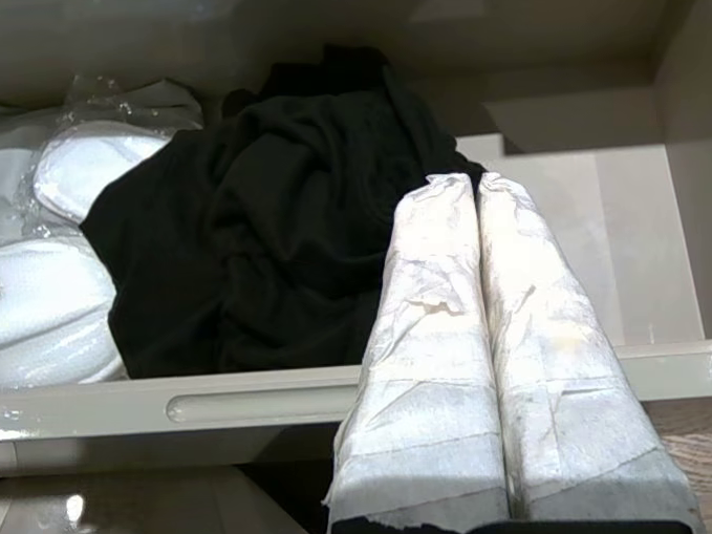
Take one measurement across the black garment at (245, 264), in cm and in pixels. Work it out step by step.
Physical span ≈ 25.6 cm
Edge pixels: (122, 358), (435, 122)
Span in pixels = √((435 − 122)² + (358 − 122)²) = 392 px
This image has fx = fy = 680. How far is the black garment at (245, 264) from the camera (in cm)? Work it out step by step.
Distance from the camera = focal length × physical span ÷ span in pixels = 680 × 25.6 ÷ 392 = 44.4 cm
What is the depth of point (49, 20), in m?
0.464
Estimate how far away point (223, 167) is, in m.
0.439
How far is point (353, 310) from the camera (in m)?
0.389
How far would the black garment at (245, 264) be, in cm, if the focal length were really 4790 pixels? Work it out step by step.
Distance from the camera = focal length × physical span ÷ span in pixels = 4790 × 25.6 ÷ 392 = 312.8 cm
